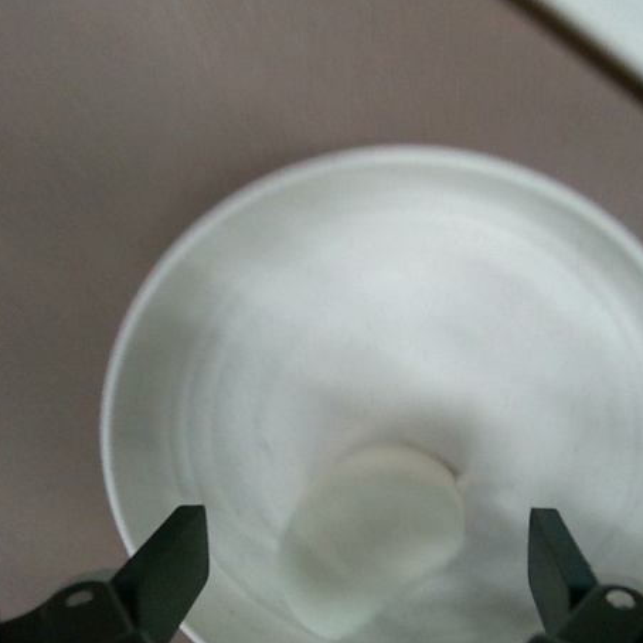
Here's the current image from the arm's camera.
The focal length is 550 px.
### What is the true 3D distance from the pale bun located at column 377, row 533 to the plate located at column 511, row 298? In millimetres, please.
94 mm.

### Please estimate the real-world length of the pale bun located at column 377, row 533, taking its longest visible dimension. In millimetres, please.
74 mm.

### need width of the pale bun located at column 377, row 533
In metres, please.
0.051 m.

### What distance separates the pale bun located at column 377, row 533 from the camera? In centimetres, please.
19.2 cm.

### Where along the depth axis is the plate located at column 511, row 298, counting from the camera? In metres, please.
0.180 m.

